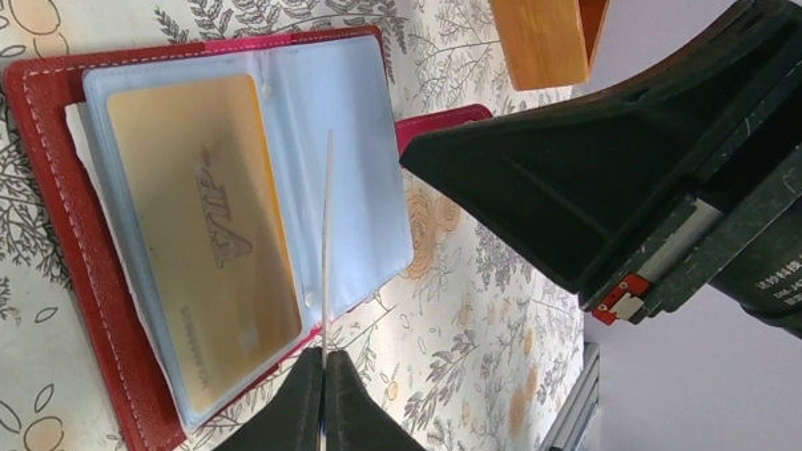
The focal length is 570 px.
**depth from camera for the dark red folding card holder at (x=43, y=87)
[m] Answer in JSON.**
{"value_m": 0.122}

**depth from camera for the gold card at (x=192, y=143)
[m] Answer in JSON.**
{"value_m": 0.150}

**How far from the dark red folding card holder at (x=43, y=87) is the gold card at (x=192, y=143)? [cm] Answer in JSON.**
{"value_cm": 3.8}

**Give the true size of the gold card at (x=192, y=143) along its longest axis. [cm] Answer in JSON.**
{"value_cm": 8.4}

